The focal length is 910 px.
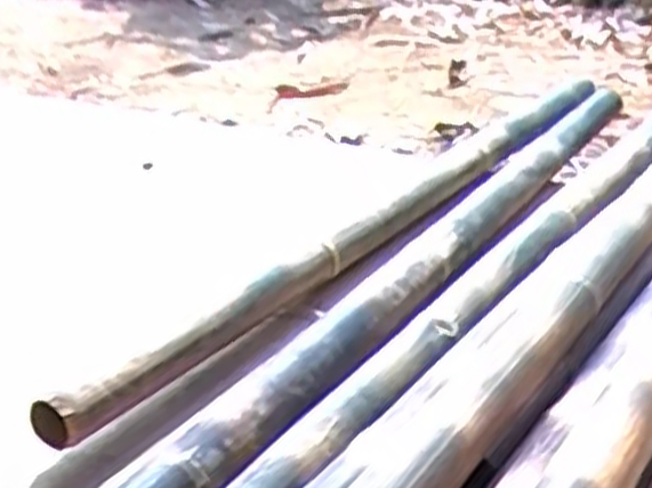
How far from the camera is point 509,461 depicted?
79.1 cm

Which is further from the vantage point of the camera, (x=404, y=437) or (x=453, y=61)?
(x=453, y=61)

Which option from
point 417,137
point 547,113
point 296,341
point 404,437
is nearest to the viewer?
point 404,437

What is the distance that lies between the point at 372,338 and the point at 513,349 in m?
0.189

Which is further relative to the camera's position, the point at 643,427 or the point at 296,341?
the point at 296,341

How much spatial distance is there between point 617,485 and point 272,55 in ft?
7.763

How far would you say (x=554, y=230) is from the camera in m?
1.232

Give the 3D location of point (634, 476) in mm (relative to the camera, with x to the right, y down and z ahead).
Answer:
(242, 182, 717)

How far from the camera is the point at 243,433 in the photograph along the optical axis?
2.702 feet

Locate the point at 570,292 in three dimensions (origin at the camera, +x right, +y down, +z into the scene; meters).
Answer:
(0.251, 0.050, 0.938)

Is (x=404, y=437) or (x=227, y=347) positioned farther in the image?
(x=227, y=347)

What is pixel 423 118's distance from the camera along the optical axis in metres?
2.396

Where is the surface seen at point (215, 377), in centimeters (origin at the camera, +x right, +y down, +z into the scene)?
(-12.2, 14.7, 99.4)

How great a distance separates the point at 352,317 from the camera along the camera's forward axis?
1.013 m

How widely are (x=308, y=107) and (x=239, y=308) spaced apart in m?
1.515

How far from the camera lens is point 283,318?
115.5 centimetres

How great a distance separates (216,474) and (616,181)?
0.900 metres

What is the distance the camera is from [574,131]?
5.498ft

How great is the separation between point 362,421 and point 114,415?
0.250 meters

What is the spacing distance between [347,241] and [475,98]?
147.0 cm

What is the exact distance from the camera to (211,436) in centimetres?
80.1

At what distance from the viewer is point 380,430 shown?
0.798 m

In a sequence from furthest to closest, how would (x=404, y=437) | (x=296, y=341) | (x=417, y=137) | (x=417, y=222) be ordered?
(x=417, y=137) > (x=417, y=222) > (x=296, y=341) > (x=404, y=437)
